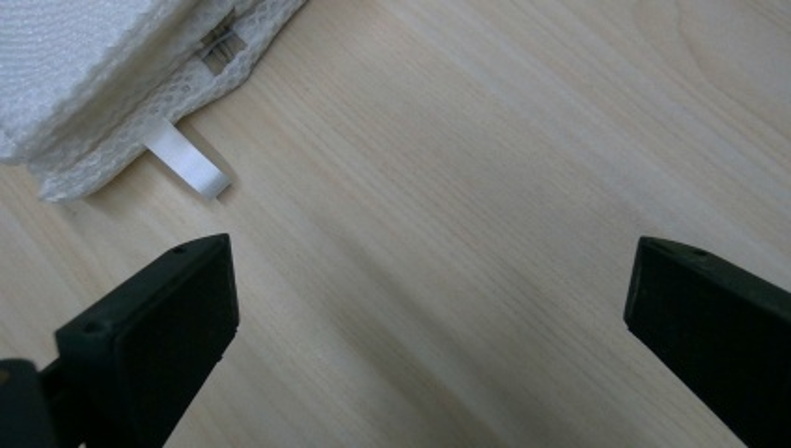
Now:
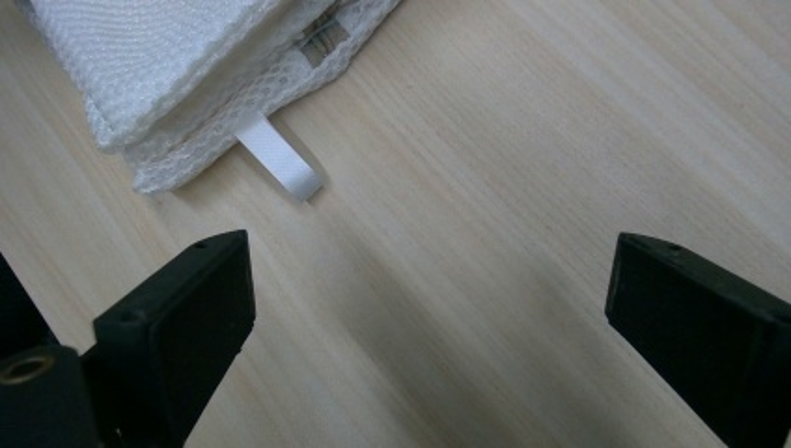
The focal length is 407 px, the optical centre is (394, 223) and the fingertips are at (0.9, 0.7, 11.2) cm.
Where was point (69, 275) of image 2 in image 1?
out of view
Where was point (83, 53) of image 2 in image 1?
out of view
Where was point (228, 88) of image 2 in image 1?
[132, 96]
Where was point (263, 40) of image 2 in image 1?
[163, 48]
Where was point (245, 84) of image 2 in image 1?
[149, 93]
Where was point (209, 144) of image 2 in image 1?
[116, 151]
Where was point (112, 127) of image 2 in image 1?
[10, 135]
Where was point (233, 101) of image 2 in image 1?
[138, 110]
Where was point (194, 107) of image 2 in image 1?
[99, 115]
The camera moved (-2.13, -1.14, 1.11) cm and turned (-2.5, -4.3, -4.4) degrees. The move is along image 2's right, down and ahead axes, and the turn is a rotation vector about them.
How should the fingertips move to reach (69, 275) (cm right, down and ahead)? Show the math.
Match in image 1: out of view, so can't triangulate
Depth ≈ 14.6 cm
Right of the camera = (x - centre x) * depth / focal length = (69 - 394) * 14.6 / 407 = -11.7 cm
Down from the camera = (y - centre y) * depth / focal length = (275 - 223) * 14.6 / 407 = 1.9 cm
Offset = (right, down, depth) - fingertips = (-11.7, 1.9, 14.6) - (0.9, 0.7, 11.2) = (-12.6, 1.2, 3.4) cm
Would closing now pinch that exact spot? no
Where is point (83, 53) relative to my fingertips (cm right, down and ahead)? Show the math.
Match in image 1: out of view, so can't triangulate
Depth ≈ 12.3 cm
Right of the camera = (x - centre x) * depth / focal length = (83 - 394) * 12.3 / 407 = -9.4 cm
Down from the camera = (y - centre y) * depth / focal length = (53 - 223) * 12.3 / 407 = -5.1 cm
Offset = (right, down, depth) - fingertips = (-9.4, -5.1, 12.3) - (0.9, 0.7, 11.2) = (-10.3, -5.8, 1.1) cm
Would closing now pinch that exact spot? no
